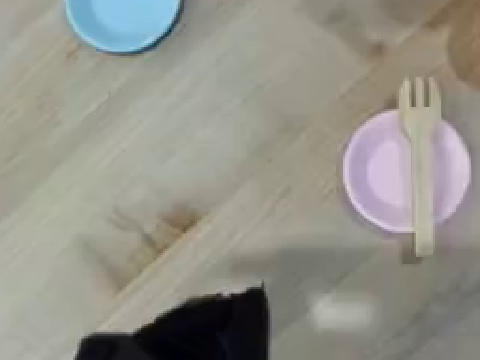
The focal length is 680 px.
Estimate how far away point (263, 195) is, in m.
0.45
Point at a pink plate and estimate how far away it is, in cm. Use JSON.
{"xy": [379, 179], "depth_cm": 44.0}
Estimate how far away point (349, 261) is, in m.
0.44
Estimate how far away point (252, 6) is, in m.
0.46
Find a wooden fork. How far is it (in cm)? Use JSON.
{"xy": [419, 164], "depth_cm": 43.3}
